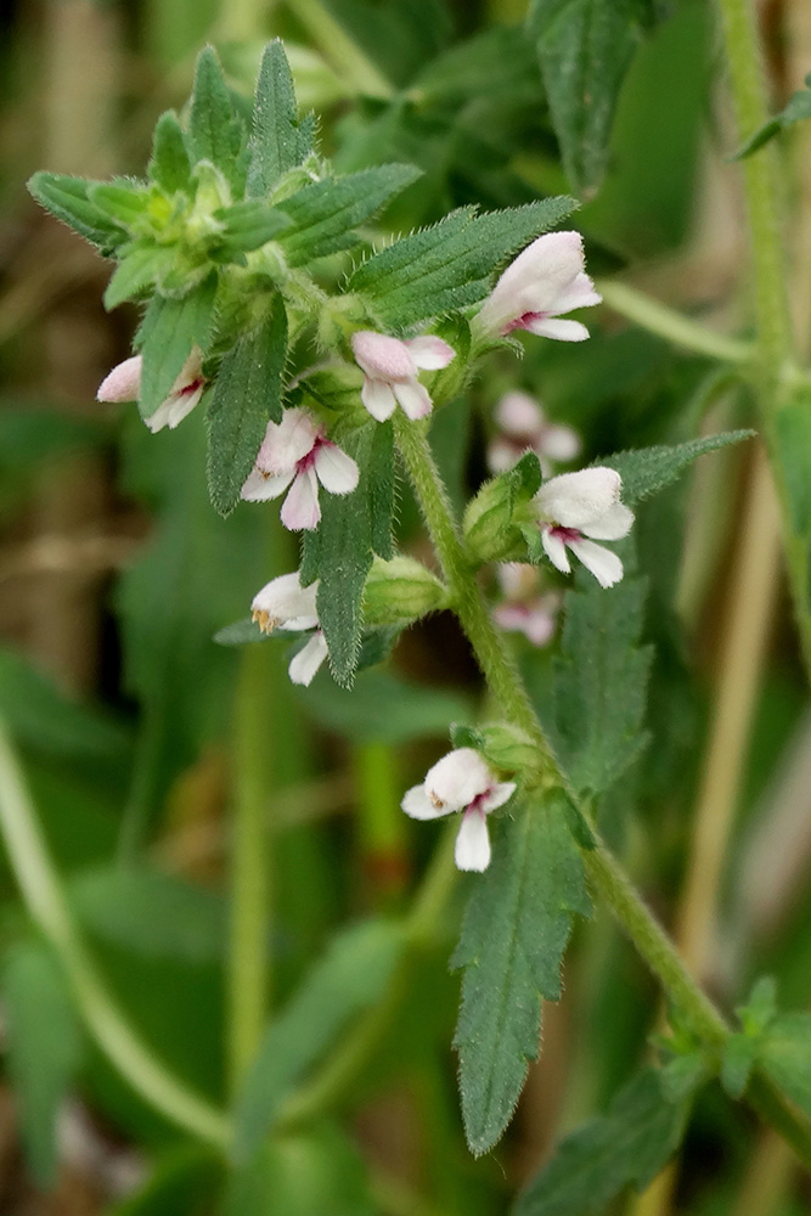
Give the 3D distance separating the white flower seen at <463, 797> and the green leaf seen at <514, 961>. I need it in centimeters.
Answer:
1.4
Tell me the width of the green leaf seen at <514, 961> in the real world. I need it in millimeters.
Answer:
8
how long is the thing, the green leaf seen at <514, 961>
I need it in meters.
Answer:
0.028
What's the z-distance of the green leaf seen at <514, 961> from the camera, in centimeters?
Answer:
16.5
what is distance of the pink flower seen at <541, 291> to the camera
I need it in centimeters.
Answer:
15.9
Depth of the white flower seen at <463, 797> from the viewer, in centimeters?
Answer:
16.1
